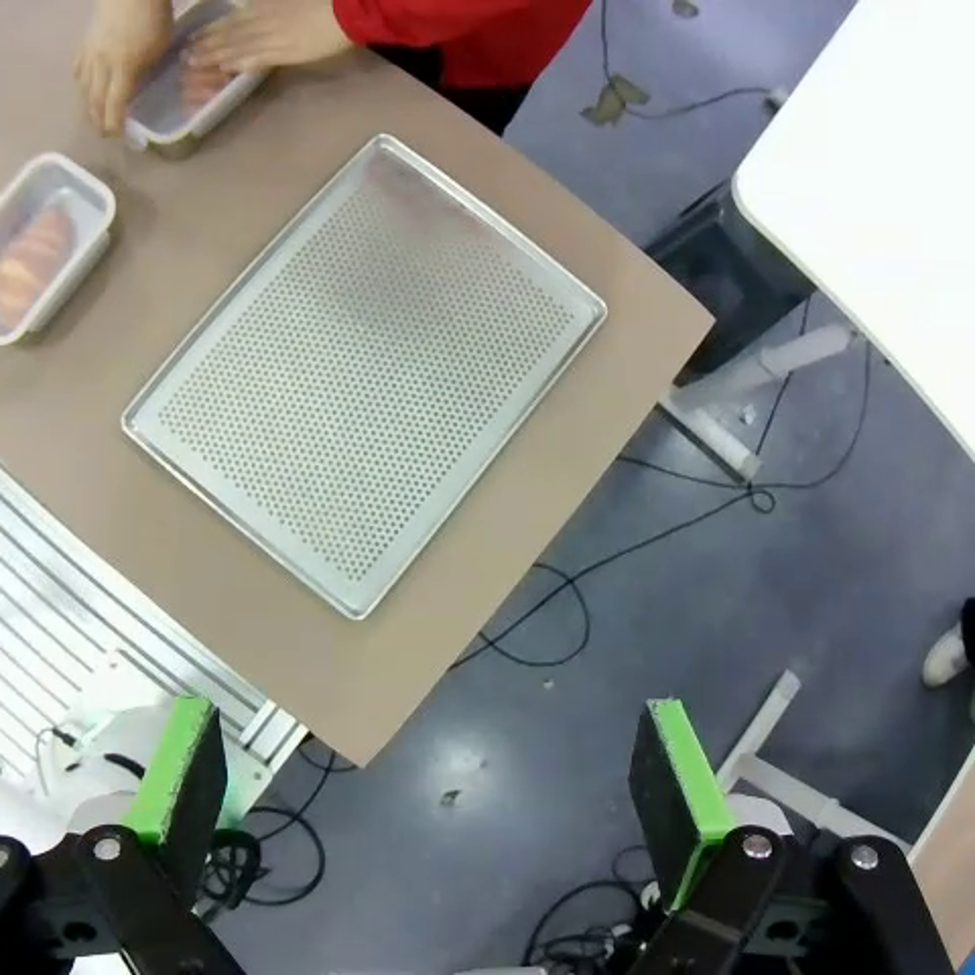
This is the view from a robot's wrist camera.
Edge to edge, the perforated metal tray at 370,366 spans 0.41 m.
